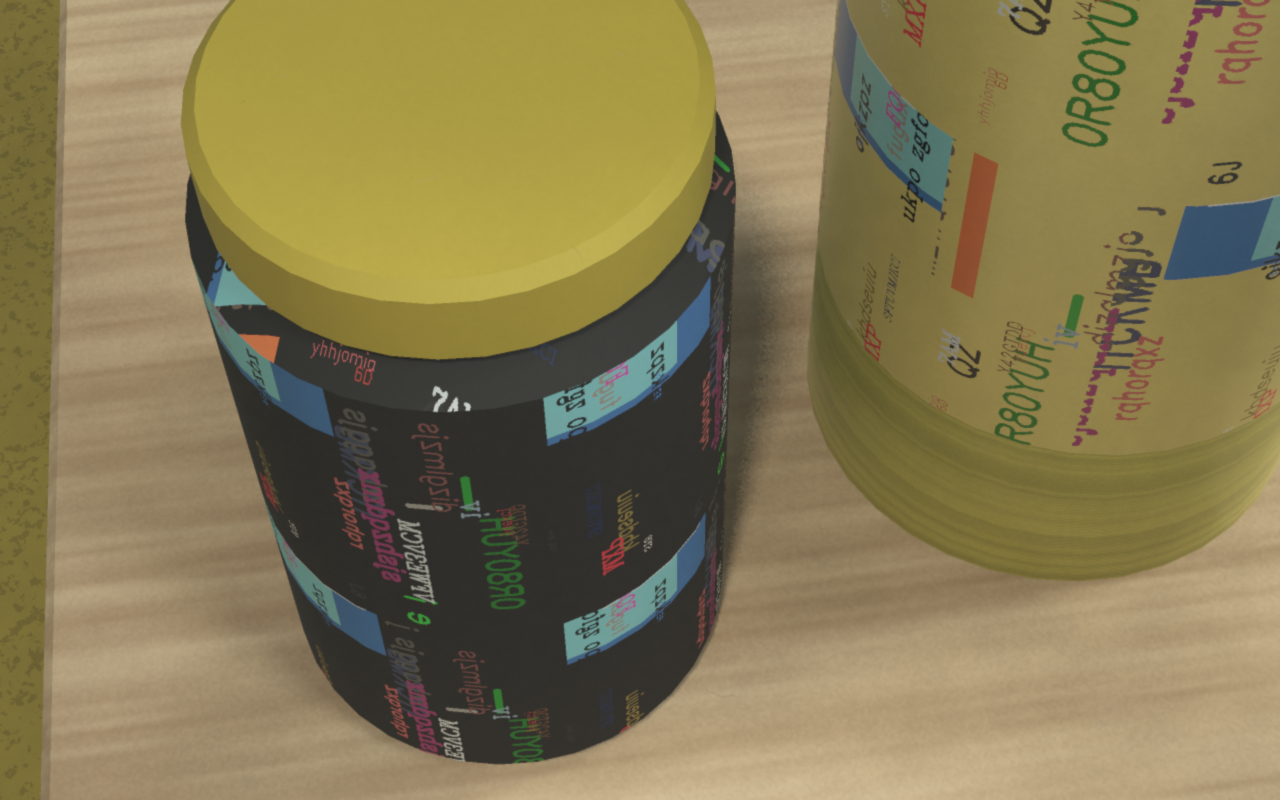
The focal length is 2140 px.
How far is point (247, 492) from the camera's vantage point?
1.248 feet

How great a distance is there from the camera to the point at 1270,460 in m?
0.364

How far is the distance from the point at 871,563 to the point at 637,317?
0.393 feet

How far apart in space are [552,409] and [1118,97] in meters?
0.082

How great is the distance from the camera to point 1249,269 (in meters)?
0.299

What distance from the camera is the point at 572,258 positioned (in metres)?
0.249

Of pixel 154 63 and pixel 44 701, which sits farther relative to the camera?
pixel 154 63

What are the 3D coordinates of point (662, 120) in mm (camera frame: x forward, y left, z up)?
(260, -3, 34)

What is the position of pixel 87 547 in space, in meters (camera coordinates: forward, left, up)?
(0.374, 0.097, -0.026)

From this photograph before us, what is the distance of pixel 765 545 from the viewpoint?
0.373m

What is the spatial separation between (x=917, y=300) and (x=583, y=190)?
8.6 cm

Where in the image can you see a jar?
[476, 347]

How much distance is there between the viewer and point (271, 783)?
1.144ft

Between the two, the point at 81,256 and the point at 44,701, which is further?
the point at 81,256

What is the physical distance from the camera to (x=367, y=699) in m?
0.340

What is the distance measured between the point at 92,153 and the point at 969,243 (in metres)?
0.199

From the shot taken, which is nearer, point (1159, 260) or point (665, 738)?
point (1159, 260)

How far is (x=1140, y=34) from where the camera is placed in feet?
0.854
